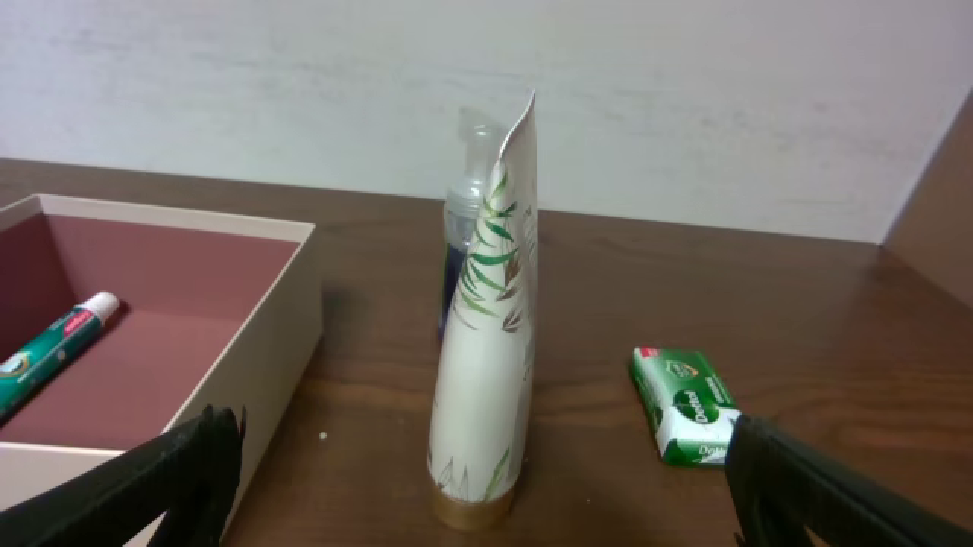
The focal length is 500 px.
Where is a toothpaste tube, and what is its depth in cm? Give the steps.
Location: (32, 365)
Edges: (37, 338), (63, 366)
Size in pixels = sqrt((63 - 37)**2 + (366 - 338)**2) = 38 px
Actual size ~ 2.3 cm
Depth = focal length * actual size / size in pixels = 500 * 2.3 / 38 = 30.3 cm
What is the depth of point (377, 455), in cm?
29.2
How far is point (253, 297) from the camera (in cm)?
36.5
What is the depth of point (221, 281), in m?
0.358
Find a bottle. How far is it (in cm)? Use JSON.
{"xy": [467, 183], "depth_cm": 32.6}
